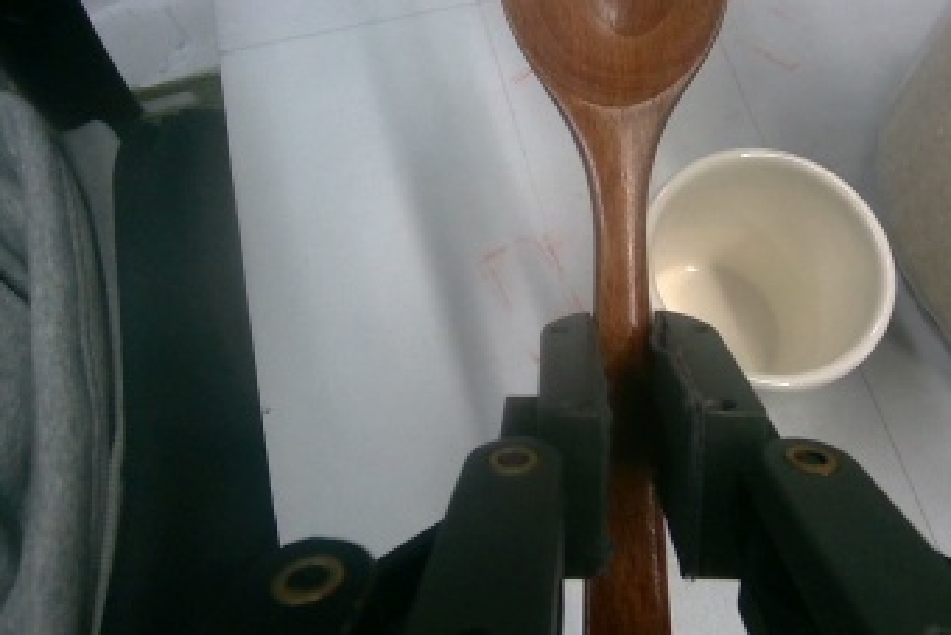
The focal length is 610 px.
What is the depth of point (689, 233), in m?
0.187
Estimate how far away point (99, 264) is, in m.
0.277
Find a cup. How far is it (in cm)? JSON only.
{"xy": [773, 264], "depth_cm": 19.0}
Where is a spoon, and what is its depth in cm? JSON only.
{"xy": [619, 79], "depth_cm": 9.2}
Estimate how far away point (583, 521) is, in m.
0.074
